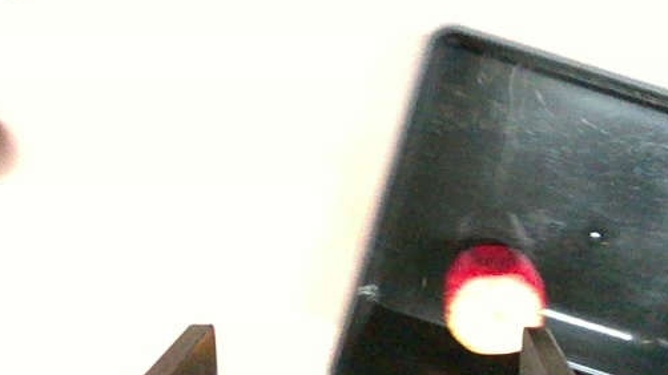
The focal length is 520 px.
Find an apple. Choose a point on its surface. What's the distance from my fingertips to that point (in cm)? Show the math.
Where the fingertips would meet: at (368, 353), depth ≈ 16.4 cm
Apple: at (495, 295), depth ≈ 33.8 cm
Forward = object depth - fingertip depth = 33.8 - 16.4 = 17.4 cm
Right of the fingertips ≈ 7.2 cm
Down from the fingertips ≈ 2.8 cm
Straight-line distance = √(forward² + right² + down²) = √(17.4² + 7.2² + 2.8²) = 19.0 cm
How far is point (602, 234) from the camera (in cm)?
38.5
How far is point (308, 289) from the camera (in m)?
0.43
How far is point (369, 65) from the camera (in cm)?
37.8
